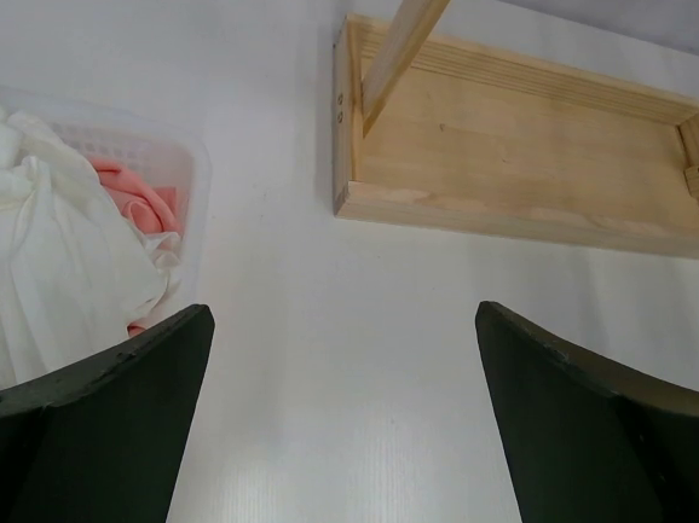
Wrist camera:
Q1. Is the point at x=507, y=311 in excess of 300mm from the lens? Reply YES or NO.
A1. NO.

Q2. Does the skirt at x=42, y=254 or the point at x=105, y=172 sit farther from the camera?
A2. The point at x=105, y=172, it's more distant.

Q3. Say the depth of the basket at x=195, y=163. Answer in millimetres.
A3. It's roughly 366mm from the lens.

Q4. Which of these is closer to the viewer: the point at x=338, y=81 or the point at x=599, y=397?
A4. The point at x=599, y=397 is closest.

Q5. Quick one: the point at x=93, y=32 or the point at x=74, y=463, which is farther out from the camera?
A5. The point at x=93, y=32 is farther.

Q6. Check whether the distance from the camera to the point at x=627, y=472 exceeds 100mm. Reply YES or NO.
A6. NO.

